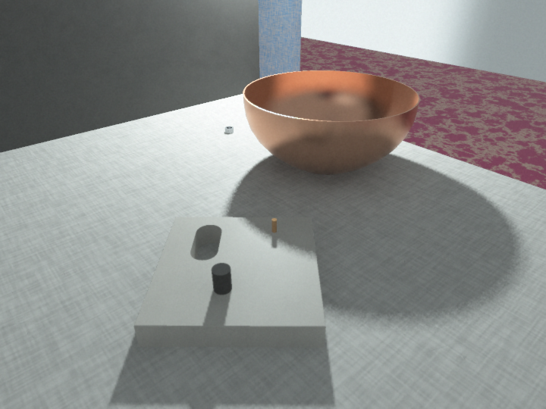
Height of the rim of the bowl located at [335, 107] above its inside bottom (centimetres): 11.2
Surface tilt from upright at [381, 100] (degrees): 16
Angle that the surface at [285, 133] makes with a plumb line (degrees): 8
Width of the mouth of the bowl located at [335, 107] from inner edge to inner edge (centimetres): 25.5
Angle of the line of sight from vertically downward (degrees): 58
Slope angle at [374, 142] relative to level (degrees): 78
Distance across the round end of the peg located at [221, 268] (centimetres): 1.7
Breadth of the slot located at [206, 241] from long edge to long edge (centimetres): 2.9
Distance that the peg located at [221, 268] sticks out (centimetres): 2.3
